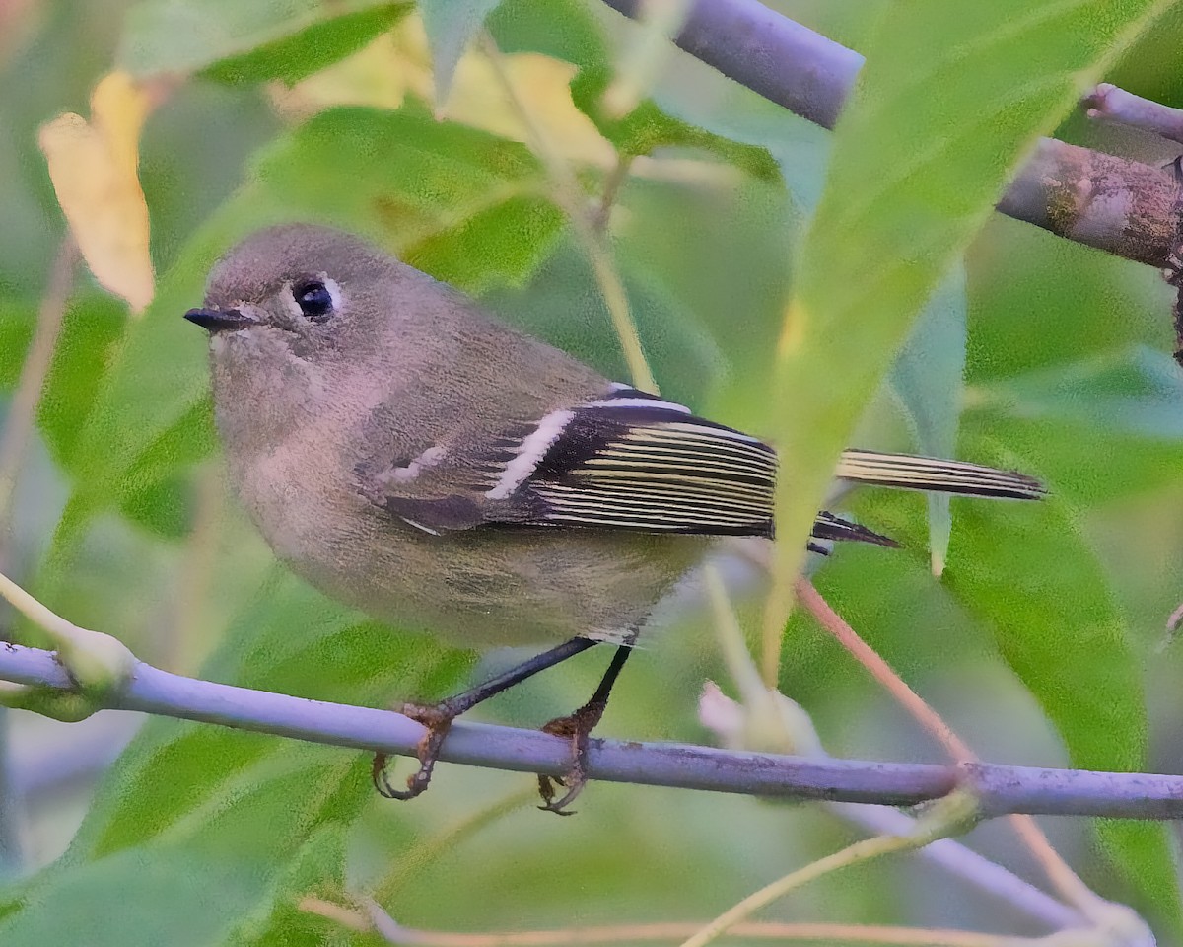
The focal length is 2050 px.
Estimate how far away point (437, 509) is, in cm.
21.9
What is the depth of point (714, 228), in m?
0.260
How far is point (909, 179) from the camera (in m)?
0.141
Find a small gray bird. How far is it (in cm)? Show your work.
Position in the image: (481, 462)
Edge pixels: (185, 314), (1031, 497)
Size in the image = √((1031 − 185)² + (497 − 314)²) = 866 px
Physical size ≈ 9.4 cm
Depth = focal length × physical size ÷ size in the image = 2050 × 9.4 ÷ 866 = 22.3 cm
